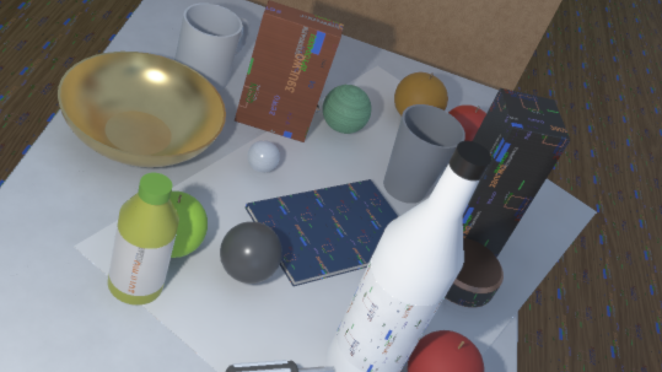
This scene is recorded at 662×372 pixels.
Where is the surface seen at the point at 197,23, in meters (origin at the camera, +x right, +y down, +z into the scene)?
(-0.182, -0.220, 1.137)

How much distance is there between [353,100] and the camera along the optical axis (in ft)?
3.630

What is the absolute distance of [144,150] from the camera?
3.317 feet

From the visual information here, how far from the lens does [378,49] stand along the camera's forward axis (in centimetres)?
134.0

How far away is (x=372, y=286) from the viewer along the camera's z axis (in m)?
0.764

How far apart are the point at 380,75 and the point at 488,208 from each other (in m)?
0.370

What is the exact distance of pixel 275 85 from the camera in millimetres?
1058

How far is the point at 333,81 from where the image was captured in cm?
123.9

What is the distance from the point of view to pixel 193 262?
0.910 metres

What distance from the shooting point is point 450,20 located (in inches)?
55.33

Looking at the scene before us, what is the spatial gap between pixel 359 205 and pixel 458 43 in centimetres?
50.6

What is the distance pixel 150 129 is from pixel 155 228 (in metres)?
0.289

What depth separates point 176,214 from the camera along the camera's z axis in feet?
2.638

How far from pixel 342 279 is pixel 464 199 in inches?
11.53

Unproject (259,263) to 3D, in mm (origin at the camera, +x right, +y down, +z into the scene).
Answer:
(-74, 80, 869)

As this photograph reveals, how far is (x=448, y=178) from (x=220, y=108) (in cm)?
43.0

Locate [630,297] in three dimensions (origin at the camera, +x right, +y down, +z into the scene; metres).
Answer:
(0.884, 0.330, 2.492)
